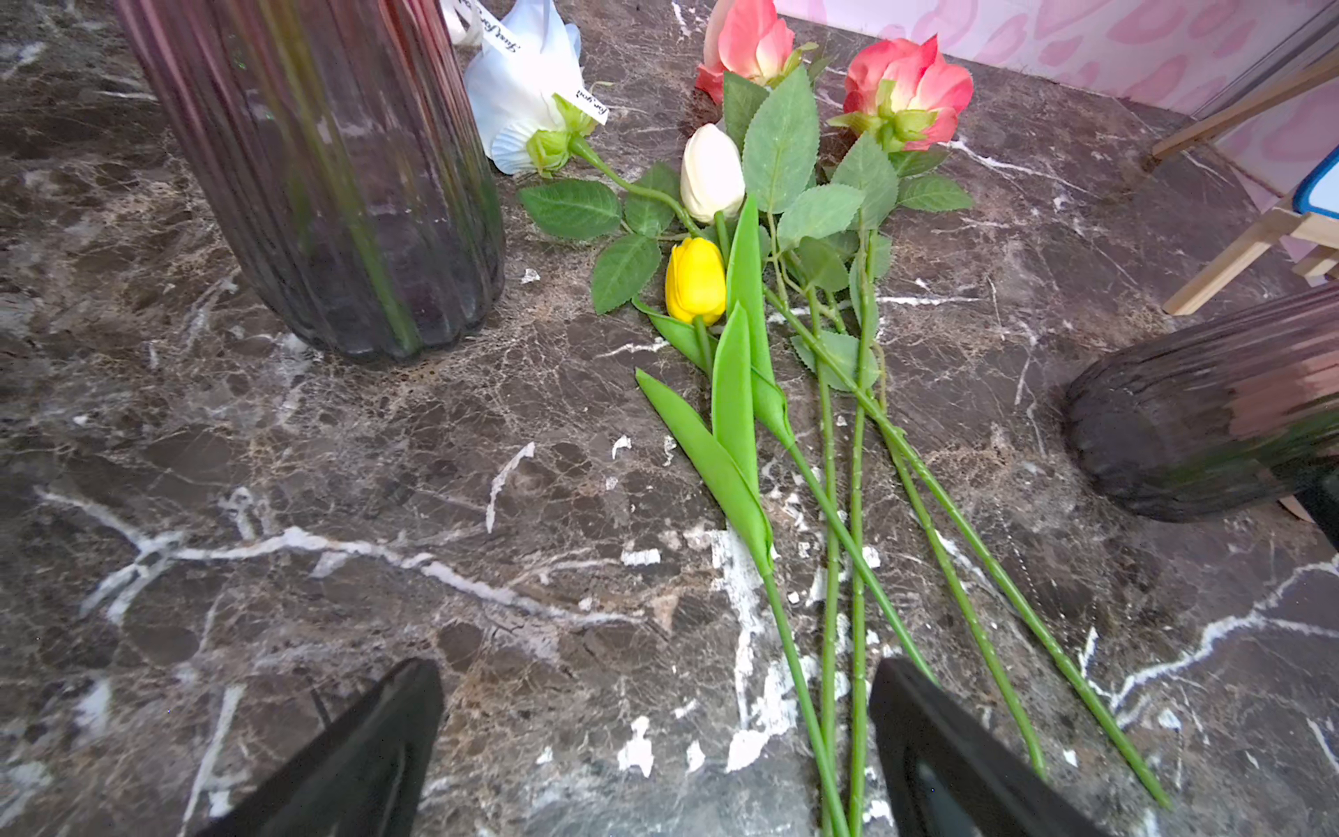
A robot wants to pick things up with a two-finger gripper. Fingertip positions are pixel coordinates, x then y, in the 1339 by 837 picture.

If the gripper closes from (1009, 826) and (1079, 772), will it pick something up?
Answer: No

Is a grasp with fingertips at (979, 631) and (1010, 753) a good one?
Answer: No

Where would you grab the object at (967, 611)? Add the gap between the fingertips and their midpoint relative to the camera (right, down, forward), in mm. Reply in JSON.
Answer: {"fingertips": [[941, 621], [978, 601]], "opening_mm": 27, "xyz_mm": [156, 92, 238]}

